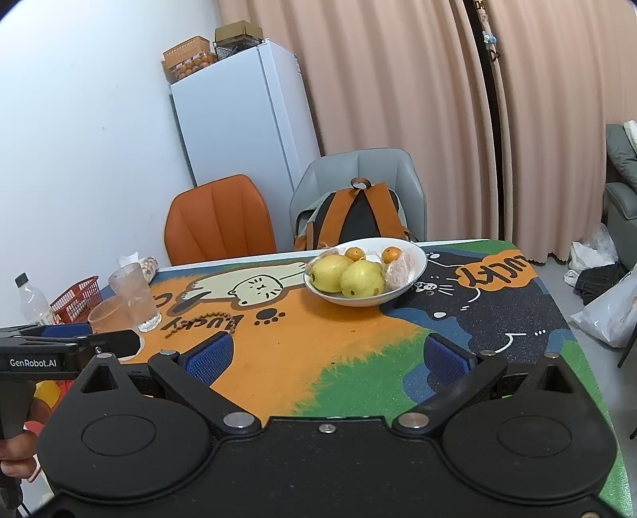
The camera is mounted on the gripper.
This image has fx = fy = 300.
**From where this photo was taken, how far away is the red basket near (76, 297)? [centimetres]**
60.5 cm, roughly.

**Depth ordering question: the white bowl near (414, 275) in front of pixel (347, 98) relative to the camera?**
Yep

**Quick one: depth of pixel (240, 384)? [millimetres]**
The depth is 357 mm.

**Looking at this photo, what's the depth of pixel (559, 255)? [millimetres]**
Depth: 1532 mm.

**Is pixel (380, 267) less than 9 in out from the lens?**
Nope

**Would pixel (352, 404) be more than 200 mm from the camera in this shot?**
Yep

